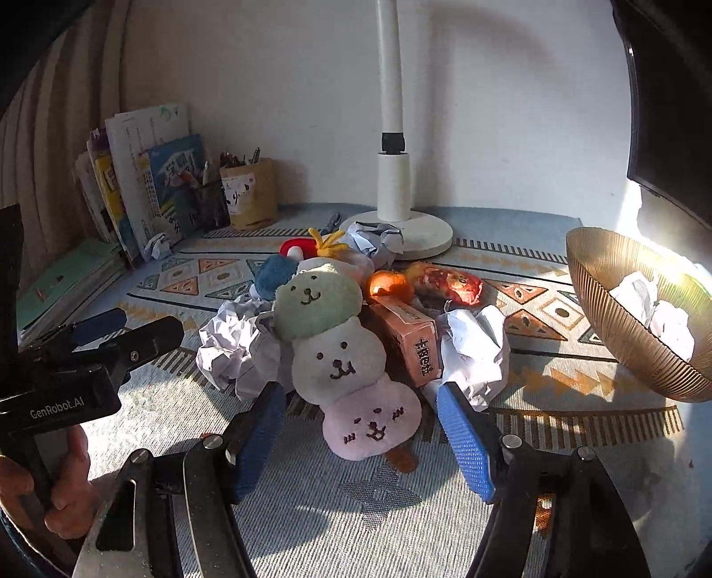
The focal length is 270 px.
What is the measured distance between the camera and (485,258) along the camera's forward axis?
32.3 centimetres

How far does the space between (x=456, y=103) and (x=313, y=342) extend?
1.355ft

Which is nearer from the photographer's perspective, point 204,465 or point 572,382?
point 204,465

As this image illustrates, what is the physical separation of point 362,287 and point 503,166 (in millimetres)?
343

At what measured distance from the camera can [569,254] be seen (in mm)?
193

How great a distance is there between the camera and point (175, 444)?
144 mm

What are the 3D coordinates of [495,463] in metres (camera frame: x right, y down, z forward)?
(0.039, 0.042, 0.062)

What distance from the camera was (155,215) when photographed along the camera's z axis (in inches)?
15.49

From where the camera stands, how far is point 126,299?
11.94 inches

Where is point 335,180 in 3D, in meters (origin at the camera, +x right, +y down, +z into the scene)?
(-0.043, -0.240, 0.444)

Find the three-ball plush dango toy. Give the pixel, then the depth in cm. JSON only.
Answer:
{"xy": [341, 351], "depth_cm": 13.7}

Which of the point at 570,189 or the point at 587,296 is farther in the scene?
the point at 570,189

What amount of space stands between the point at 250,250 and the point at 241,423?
13.59 inches

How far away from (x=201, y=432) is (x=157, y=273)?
1.093 feet

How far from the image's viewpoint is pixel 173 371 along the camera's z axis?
198 millimetres

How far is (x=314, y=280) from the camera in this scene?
0.494ft

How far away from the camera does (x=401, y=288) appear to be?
0.658ft

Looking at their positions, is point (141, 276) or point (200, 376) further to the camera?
point (141, 276)
